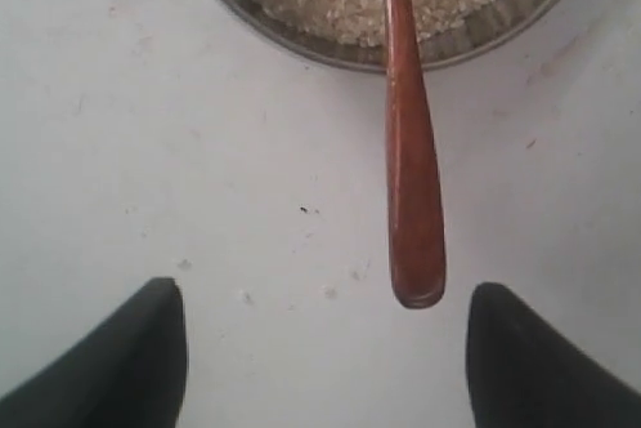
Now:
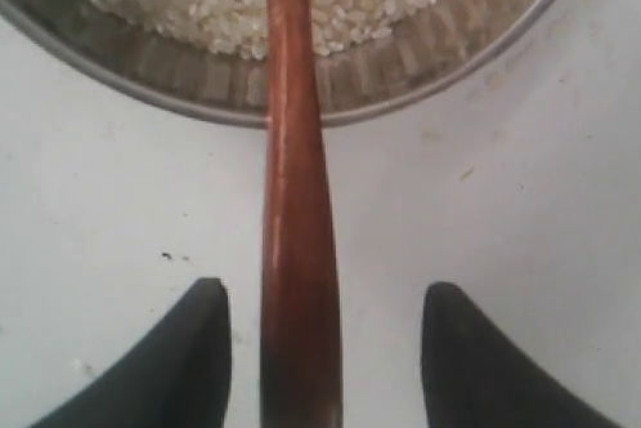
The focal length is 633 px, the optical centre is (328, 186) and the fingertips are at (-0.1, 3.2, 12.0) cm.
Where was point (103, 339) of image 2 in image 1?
[259, 275]
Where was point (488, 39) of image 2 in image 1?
[530, 12]
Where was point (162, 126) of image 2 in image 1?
[305, 106]
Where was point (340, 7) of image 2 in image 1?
[427, 7]
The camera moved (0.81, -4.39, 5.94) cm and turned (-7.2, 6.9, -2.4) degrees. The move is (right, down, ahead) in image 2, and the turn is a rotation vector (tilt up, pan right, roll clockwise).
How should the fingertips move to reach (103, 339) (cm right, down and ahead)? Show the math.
Same point in image 1: (259, 275)
Lens distortion: small
Corrected for the turn = (259, 275) rotated by (7.2, -6.9, 2.4) degrees = (179, 191)
Parallax in y = 191 - 339 = -148 px
Pixels from centre = 191 - 186 = 5 px
Depth = (focal length * move down - pixels from centre * move ahead) / parallax = (633 * (-4.39) - 5 * 5.94) / (-148) = (-2778.87 - 29.7) / (-148) = -2808.57 / (-148) = 19.0 cm
Right of the camera = (x - centre x) * depth / focal length = (103 - 328) * 19.0 / 633 = -6.8 cm
Down from the camera = (y - centre y) * depth / focal length = (339 - 186) * 19.0 / 633 = 4.6 cm
Offset = (right, down, depth) - fingertips = (-6.8, 4.6, 19.0) - (-0.1, 3.2, 12.0) = (-6.7, 1.4, 7.0) cm
Between the fingers? no
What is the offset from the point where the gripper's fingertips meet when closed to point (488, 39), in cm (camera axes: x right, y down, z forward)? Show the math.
Same point in image 1: (530, 12)
Lens distortion: small
Corrected for the turn = (530, 12) rotated by (7.2, -6.9, 2.4) degrees = (464, -63)
Parallax in y = -63 - 39 = -102 px
Pixels from centre = -63 - 186 = -249 px
Depth = (focal length * move down - pixels from centre * move ahead) / parallax = (633 * (-4.39) - (-249) * 5.94) / (-102) = (-2778.87 - (-1479.06)) / (-102) = -1299.81 / (-102) = 12.7 cm
Right of the camera = (x - centre x) * depth / focal length = (488 - 328) * 12.7 / 633 = 3.2 cm
Down from the camera = (y - centre y) * depth / focal length = (39 - 186) * 12.7 / 633 = -2.9 cm
Offset = (right, down, depth) - fingertips = (3.2, -2.9, 12.7) - (-0.1, 3.2, 12.0) = (3.3, -6.1, 0.7) cm
Between the fingers? no
